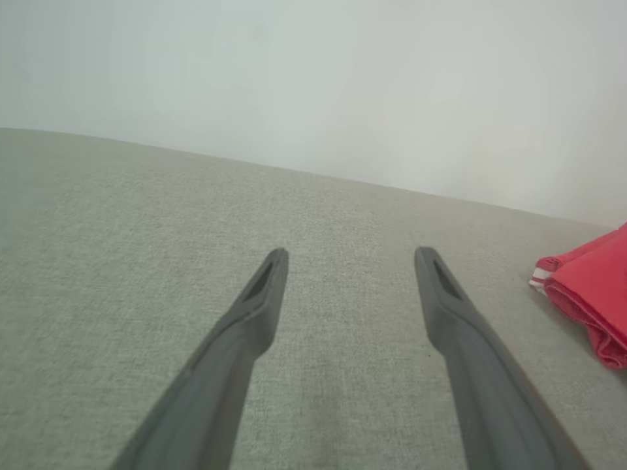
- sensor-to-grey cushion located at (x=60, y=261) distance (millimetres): 195
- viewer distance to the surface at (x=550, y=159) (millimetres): 588
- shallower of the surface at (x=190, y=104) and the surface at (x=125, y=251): surface at (x=125, y=251)
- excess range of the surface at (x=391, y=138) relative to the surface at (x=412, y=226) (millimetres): 241
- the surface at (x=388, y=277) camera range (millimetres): 234
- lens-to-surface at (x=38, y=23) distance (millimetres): 436
